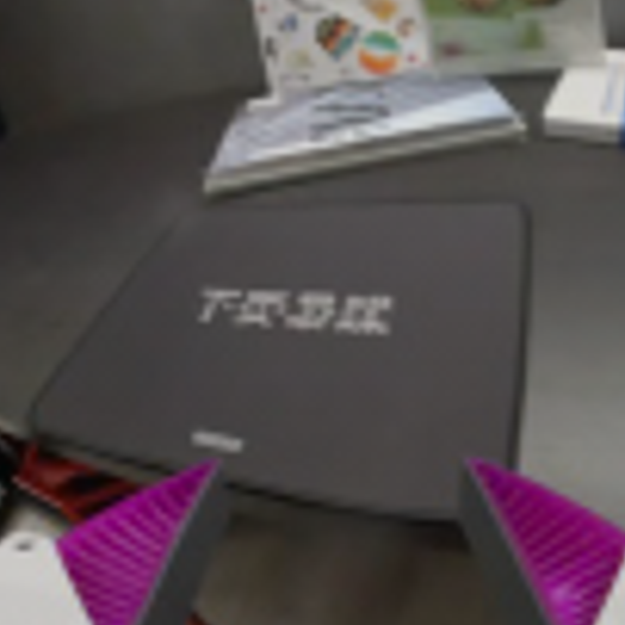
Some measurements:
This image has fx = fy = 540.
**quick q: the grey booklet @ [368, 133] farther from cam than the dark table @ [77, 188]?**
Nope.

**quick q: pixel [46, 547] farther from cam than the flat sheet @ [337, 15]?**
Nope.

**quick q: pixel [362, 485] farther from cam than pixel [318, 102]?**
Nope.

